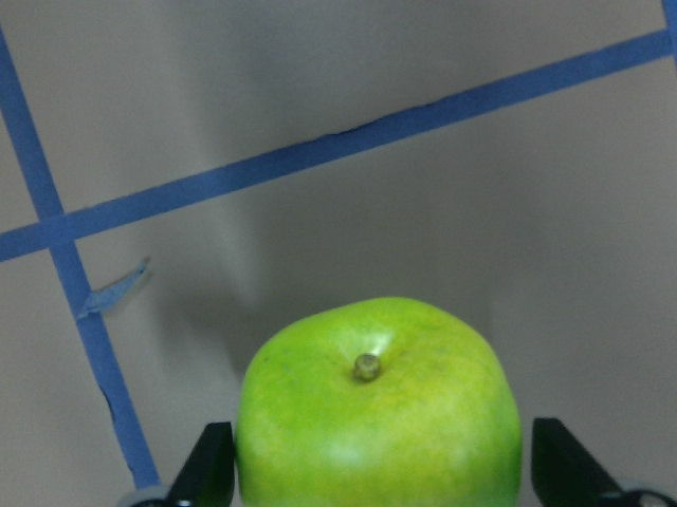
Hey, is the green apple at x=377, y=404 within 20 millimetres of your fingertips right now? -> No
